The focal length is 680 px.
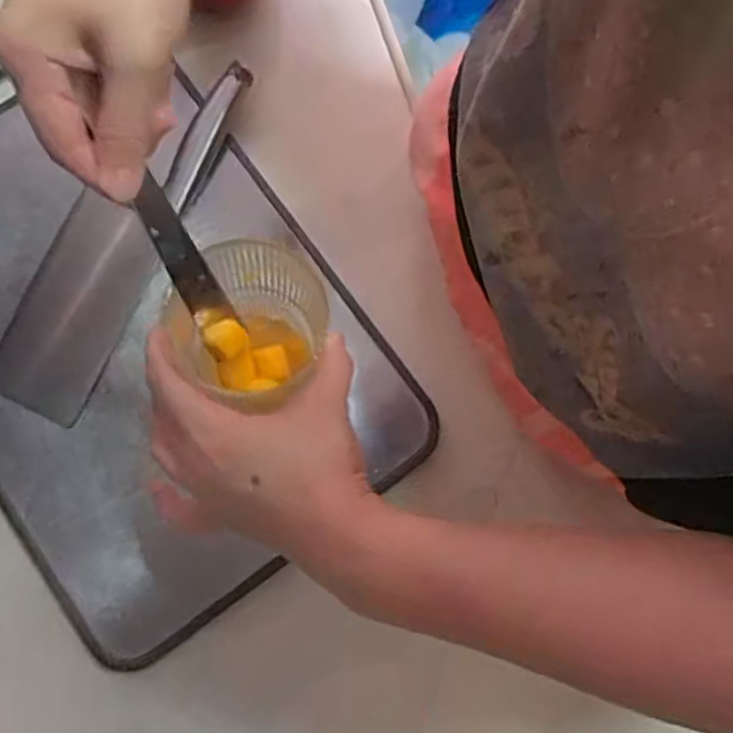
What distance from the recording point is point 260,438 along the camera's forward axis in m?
0.33

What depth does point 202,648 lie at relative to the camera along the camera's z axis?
19.96 inches

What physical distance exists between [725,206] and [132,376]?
41.2 centimetres

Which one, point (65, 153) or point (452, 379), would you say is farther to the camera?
point (452, 379)

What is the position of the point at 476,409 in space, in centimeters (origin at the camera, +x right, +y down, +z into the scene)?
(8.4, 3.3, 52.6)

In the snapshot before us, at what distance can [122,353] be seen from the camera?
507 mm

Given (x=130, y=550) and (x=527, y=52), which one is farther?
(x=130, y=550)

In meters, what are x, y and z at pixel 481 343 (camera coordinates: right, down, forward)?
(0.074, -0.015, 0.440)

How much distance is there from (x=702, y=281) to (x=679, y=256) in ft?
0.05

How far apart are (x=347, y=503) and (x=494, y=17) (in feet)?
0.90

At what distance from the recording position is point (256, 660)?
1.666 feet

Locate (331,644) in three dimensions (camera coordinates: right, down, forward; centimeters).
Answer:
(-2.7, 20.9, 51.4)

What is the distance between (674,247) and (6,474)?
460mm

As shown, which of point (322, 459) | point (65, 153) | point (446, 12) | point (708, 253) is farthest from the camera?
point (446, 12)

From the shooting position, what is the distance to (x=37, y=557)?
0.48 m

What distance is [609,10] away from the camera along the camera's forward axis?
0.796 feet

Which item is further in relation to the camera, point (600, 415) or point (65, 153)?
point (600, 415)

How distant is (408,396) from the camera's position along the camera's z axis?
1.711 ft

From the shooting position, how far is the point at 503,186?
1.134 feet

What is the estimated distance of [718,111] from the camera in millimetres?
228

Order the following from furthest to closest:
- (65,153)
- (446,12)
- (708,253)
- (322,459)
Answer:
1. (446,12)
2. (322,459)
3. (65,153)
4. (708,253)

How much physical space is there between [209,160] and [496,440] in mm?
315

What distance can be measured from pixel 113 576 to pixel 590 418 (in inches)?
13.48
